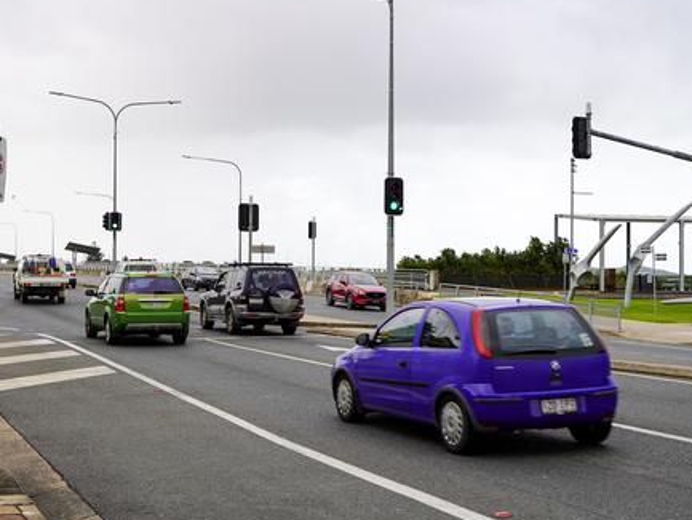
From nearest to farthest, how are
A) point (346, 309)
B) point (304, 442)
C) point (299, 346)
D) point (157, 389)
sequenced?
point (304, 442) → point (157, 389) → point (299, 346) → point (346, 309)

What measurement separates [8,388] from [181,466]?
22.0 ft

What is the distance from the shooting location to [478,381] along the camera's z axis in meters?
9.11

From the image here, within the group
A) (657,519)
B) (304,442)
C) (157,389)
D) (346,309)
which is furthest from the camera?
(346,309)

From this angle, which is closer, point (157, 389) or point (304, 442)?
point (304, 442)

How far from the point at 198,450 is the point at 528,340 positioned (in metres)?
3.20

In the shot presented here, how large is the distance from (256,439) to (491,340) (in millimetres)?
2615

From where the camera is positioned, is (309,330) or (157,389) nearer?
(157,389)

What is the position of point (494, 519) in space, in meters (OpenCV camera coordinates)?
(0.99, 1.72, 6.90)

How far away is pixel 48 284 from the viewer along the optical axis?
1728 inches

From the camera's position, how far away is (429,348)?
32.5 ft

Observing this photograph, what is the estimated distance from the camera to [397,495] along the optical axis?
767 centimetres

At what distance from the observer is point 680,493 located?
770 cm

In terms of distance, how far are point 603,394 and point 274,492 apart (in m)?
3.40

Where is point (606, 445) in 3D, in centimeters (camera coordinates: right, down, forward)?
(246, 175, 987)

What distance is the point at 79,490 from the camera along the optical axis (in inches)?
313

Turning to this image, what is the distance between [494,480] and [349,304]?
117 feet

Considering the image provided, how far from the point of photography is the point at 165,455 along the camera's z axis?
9333mm

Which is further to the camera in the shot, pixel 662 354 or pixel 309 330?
pixel 309 330

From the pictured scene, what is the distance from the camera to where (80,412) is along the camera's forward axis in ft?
40.0

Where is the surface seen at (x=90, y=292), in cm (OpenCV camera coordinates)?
(-623, 78, 2481)

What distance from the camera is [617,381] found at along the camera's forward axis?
15752mm

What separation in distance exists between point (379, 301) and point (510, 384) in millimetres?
34568
